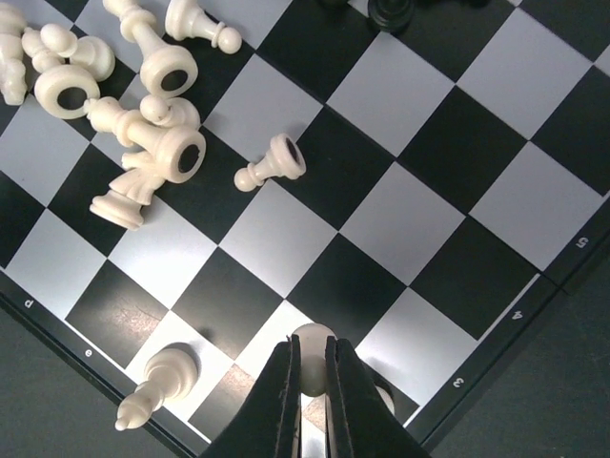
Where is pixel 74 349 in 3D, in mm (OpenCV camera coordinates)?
(-90, 47, 146)

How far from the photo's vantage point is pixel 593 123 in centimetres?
12.3

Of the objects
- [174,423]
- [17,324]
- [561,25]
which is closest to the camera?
[561,25]

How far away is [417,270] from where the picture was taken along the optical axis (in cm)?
13.2

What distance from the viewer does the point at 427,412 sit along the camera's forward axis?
0.14 metres

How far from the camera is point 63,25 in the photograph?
0.14 metres

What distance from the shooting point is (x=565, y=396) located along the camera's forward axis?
0.474ft

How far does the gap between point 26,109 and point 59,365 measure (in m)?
0.11

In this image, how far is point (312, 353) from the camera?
105 millimetres

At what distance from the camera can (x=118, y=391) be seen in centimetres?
14.6

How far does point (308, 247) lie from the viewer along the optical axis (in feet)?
0.44

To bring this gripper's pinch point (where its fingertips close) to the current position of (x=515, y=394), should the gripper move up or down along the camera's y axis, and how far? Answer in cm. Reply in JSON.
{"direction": "down", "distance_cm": 3.2}

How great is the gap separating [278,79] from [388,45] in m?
0.04

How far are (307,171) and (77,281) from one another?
9.9cm

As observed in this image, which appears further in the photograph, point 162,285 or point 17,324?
point 17,324

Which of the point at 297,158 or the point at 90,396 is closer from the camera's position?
the point at 297,158

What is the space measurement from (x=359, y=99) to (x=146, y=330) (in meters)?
0.12

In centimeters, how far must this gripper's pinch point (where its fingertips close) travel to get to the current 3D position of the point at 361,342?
4.5

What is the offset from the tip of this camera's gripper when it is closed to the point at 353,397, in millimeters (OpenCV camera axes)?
(6, -5, -33)

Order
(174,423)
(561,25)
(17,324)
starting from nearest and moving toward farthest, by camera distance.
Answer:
(561,25) < (174,423) < (17,324)

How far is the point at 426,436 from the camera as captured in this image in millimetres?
136

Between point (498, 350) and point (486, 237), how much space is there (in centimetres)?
4.1

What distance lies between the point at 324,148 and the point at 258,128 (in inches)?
0.97

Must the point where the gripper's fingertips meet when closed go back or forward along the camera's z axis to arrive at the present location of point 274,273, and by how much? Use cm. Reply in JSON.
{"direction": "forward", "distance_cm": 4.1}

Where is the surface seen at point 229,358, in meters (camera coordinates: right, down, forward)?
(-0.027, 0.048, 0.140)

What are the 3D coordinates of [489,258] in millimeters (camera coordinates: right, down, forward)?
(66, 10, 129)

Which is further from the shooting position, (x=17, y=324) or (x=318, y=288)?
(x=17, y=324)
